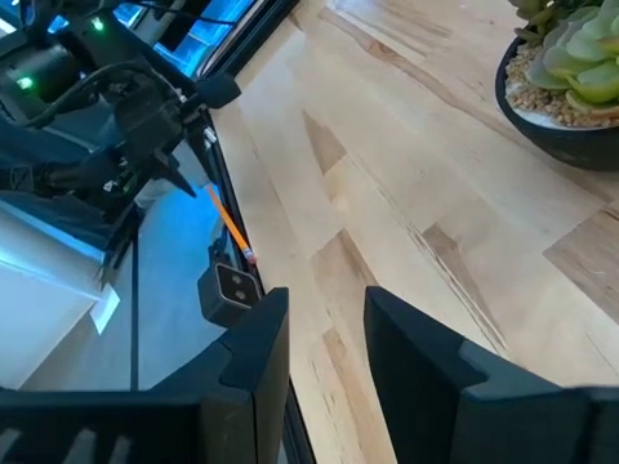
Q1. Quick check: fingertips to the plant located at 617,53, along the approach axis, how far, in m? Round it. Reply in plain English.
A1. Looking down the gripper's axis, the fingertips are behind the plant located at 617,53 by 0.08 m.

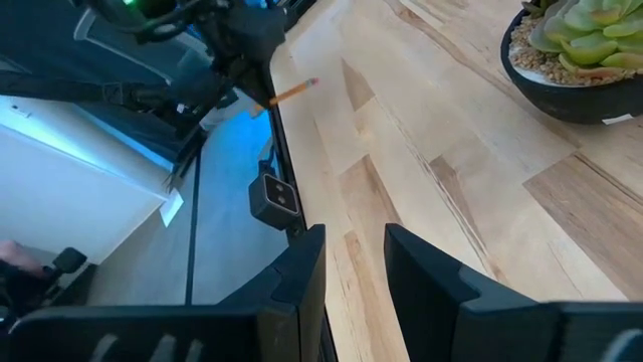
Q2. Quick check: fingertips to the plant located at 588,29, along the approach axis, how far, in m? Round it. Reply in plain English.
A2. Looking down the gripper's axis, the fingertips are behind the plant located at 588,29 by 0.08 m.

